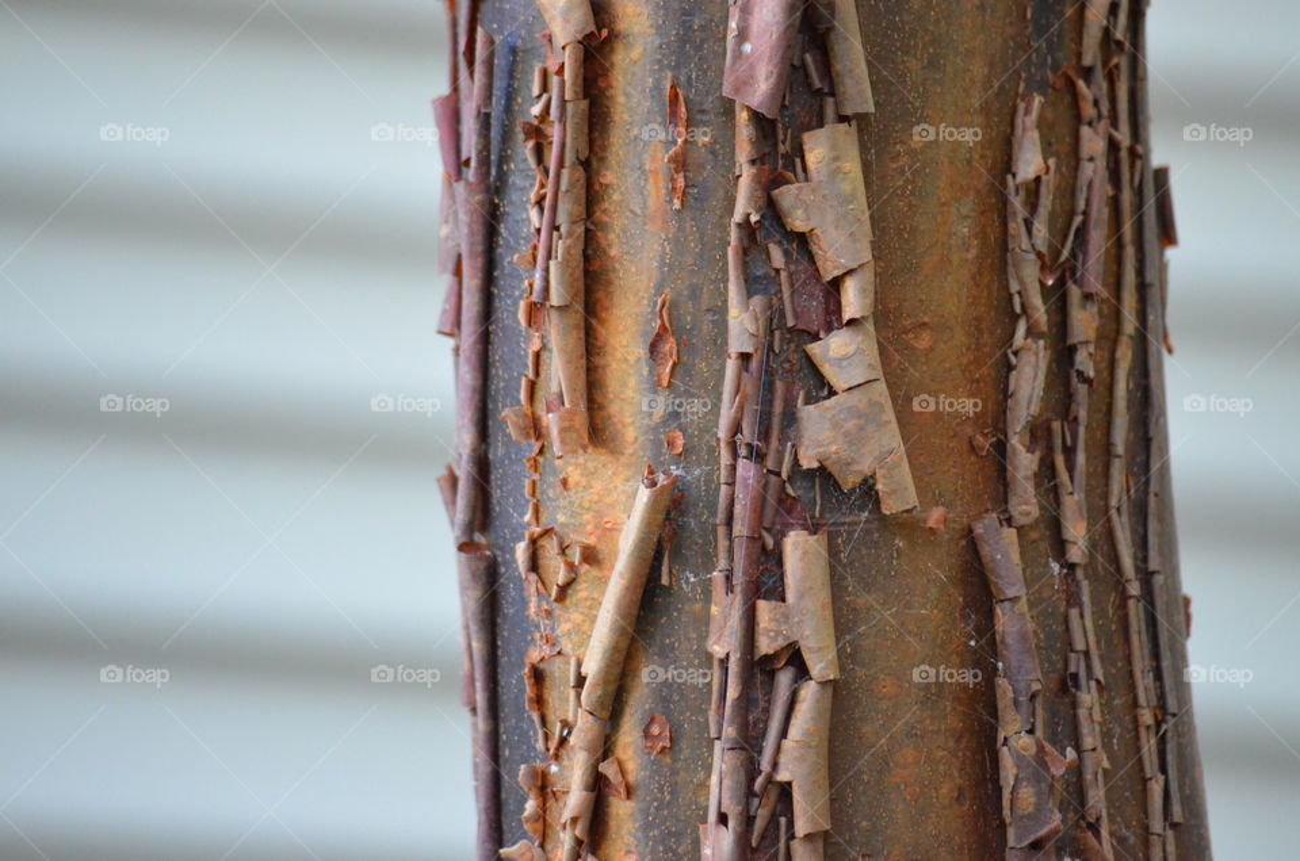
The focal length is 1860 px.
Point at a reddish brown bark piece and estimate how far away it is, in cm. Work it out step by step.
Location: (626, 592)
Endpoints: (591, 711), (661, 473)
Apparent span = √((661 - 591)² + (711 - 473)²) = 248 px
Physical span ≈ 4.8 cm
Distance = focal length × physical span / apparent span = 1860 × 4.8 / 248 = 36.0 cm
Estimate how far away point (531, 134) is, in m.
0.37
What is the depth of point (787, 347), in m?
0.35
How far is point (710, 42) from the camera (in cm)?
35.4
